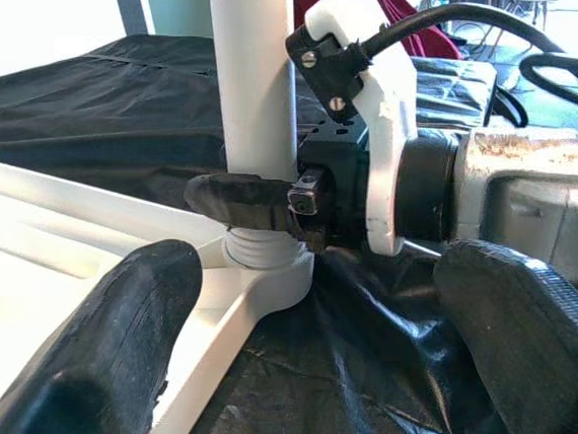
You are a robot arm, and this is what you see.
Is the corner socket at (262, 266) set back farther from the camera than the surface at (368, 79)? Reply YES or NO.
YES.
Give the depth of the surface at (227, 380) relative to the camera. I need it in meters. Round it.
0.21m.
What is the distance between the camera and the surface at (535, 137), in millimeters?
156mm.
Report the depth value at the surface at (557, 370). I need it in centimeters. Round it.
6cm.
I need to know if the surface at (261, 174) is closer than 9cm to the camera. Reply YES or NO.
NO.
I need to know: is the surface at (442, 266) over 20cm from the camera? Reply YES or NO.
NO.
